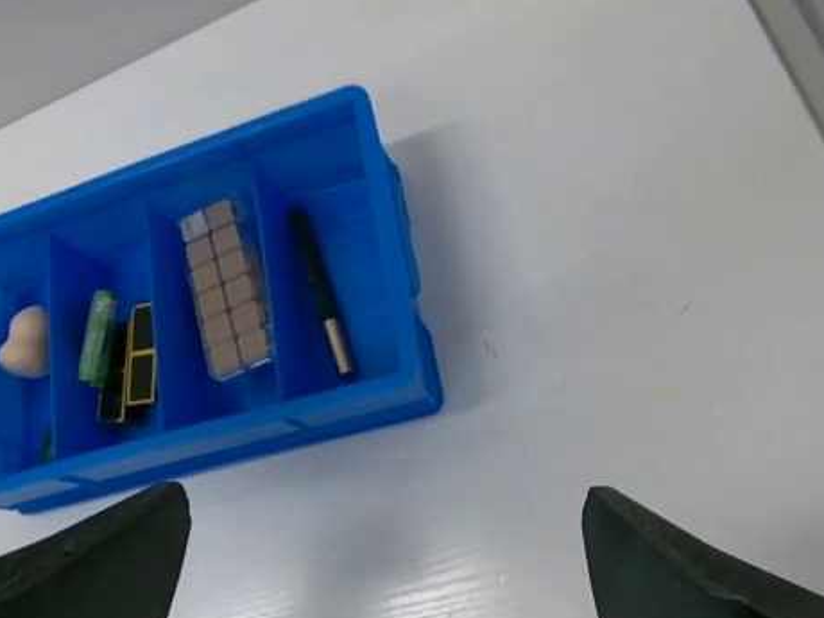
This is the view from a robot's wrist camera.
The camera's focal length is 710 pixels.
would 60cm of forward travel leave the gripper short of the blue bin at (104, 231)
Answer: No.
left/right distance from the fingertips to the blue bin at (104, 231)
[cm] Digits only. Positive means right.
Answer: -21.9
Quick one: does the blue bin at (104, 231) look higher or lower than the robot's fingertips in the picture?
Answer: Higher.
